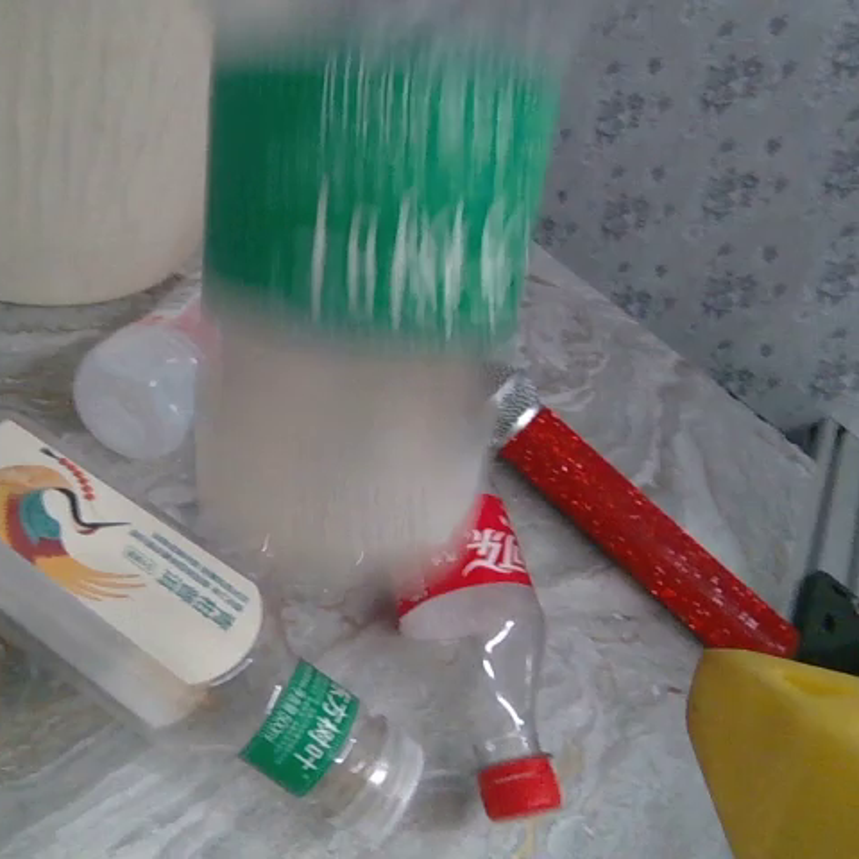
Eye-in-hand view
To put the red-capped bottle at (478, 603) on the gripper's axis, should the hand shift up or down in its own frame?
Down
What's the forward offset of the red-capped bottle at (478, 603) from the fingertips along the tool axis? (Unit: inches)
Roughly 6.5 inches
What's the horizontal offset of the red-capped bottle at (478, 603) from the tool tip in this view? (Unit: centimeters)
6.1 centimeters to the right
